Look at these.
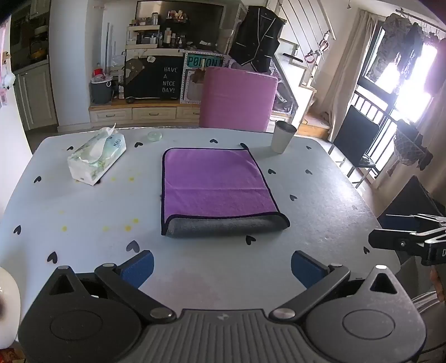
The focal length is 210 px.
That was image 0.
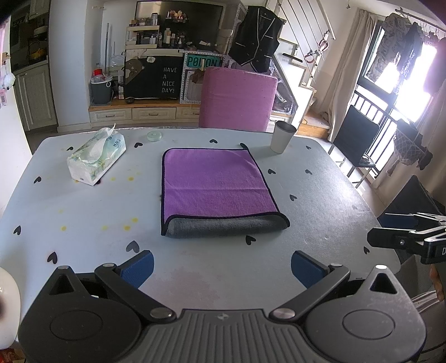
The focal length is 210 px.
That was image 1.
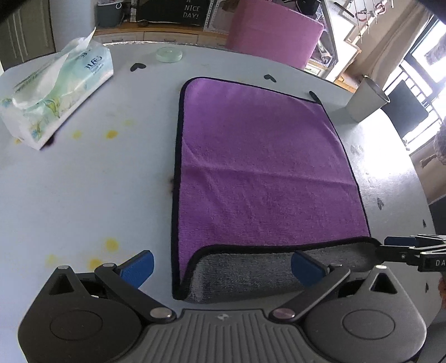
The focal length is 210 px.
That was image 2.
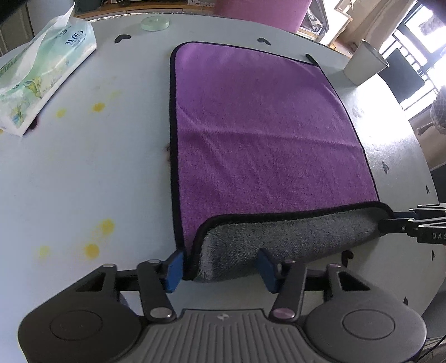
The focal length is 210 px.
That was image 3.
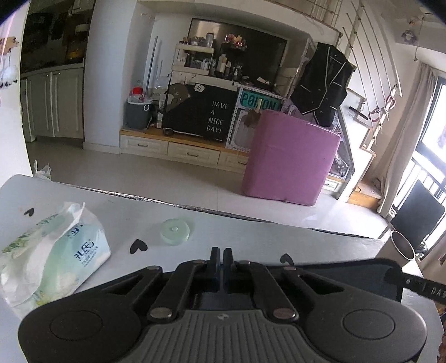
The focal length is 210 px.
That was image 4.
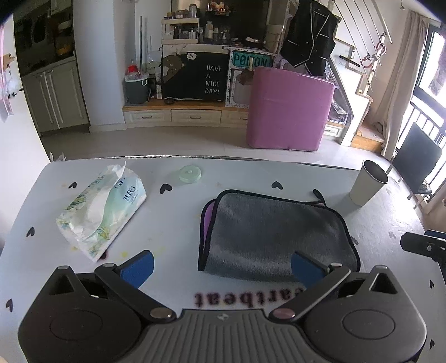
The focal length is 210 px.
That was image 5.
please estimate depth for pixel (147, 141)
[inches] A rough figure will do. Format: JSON {"value_in": 71}
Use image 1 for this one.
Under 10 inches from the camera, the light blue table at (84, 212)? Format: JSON {"value": false}
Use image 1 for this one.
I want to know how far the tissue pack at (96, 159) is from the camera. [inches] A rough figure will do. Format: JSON {"value_in": 18}
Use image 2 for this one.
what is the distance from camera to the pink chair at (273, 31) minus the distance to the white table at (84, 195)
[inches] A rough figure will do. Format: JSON {"value_in": 40}
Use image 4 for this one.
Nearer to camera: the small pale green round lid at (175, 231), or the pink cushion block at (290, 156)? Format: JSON {"value": "small pale green round lid"}
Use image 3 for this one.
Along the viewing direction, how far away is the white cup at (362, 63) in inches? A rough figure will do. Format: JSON {"value_in": 12}
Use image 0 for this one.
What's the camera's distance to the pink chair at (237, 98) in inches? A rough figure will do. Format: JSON {"value_in": 74}
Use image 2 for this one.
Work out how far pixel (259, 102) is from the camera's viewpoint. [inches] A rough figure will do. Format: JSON {"value_in": 12}
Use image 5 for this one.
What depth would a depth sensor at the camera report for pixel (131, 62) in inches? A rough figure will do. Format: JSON {"value_in": 66}
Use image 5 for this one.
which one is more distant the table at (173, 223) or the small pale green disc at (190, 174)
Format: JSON {"value": "small pale green disc"}
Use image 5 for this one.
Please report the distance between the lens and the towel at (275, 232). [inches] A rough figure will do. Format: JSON {"value_in": 15}
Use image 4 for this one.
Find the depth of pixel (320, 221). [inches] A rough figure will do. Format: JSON {"value_in": 70}
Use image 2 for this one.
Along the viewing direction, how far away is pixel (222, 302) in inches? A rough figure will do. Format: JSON {"value_in": 7}
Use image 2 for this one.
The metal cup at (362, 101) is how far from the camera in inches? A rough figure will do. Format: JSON {"value_in": 14}
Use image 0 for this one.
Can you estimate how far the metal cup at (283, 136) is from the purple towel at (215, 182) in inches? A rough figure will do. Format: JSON {"value_in": 12}
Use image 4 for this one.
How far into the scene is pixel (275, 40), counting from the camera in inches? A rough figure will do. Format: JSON {"value_in": 62}
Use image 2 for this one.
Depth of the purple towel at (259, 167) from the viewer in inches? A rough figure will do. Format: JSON {"value_in": 10}
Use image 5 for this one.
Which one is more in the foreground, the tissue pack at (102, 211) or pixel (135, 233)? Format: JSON {"value": "tissue pack at (102, 211)"}
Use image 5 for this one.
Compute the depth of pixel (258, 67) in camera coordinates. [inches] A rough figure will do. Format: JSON {"value_in": 56}
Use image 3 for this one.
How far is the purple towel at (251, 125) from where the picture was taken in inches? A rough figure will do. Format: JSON {"value_in": 9}
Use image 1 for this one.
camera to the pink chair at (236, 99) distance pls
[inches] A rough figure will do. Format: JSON {"value_in": 74}
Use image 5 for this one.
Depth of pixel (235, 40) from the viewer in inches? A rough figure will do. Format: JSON {"value_in": 64}
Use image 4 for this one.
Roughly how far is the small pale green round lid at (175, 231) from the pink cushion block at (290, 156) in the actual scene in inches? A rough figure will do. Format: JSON {"value_in": 59}
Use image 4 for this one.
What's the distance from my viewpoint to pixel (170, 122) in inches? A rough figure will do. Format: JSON {"value_in": 71}
